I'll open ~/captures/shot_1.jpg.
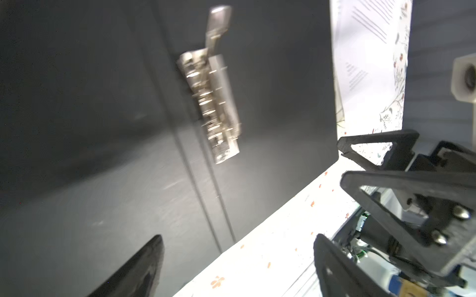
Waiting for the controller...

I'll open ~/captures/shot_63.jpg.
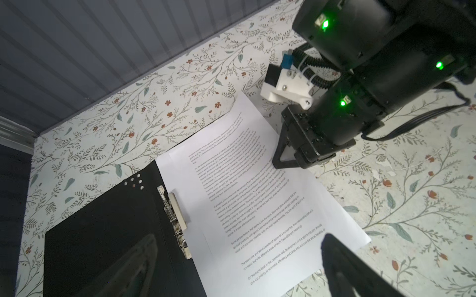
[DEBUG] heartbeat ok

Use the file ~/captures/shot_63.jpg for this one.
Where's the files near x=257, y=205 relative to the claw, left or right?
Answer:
right
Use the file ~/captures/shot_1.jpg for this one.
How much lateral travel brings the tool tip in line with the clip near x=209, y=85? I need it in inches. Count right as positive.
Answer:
-1.0
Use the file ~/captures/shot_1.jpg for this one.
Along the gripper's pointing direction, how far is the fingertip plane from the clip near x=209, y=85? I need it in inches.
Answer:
4.3
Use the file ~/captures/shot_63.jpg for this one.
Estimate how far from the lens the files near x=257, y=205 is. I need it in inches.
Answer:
11.4
